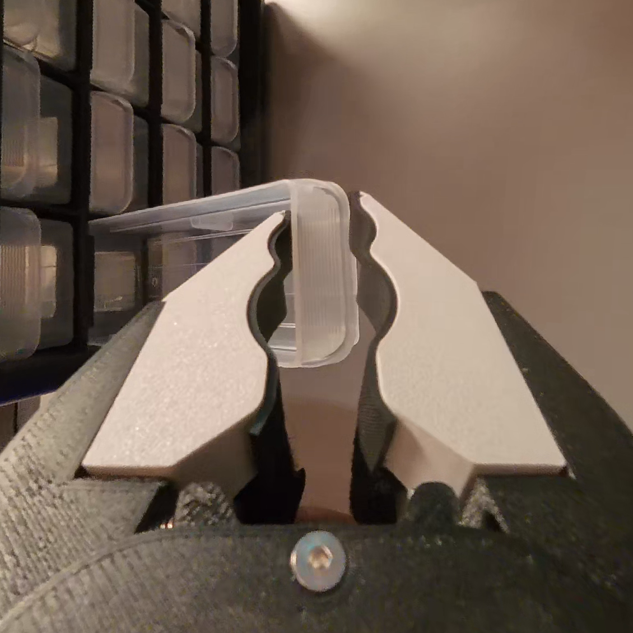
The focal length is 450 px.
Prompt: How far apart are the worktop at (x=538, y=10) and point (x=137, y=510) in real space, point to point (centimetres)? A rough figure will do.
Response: 33 cm

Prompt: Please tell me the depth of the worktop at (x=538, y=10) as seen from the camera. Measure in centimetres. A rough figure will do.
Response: 25 cm

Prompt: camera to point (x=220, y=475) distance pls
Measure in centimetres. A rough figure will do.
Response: 7 cm

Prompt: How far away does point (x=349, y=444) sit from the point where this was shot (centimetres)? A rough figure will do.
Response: 33 cm

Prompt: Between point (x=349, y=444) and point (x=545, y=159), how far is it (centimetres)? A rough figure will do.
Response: 23 cm

